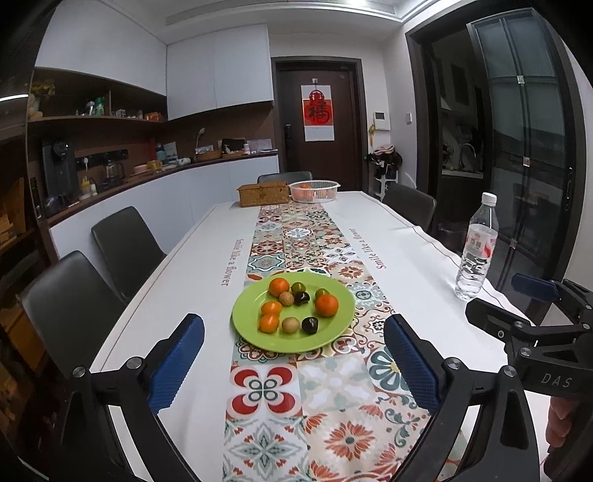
Input: Numbering the items starting from the image's left edge, which gets number 1, the larger orange located at (326, 303) or the plastic bottle located at (482, 233)?
Output: the larger orange
Input: In image pixels, stepping by dx = x of the larger orange located at (326, 303) minus x of the plastic bottle located at (482, 233) moves you which way, left or right?
Output: left
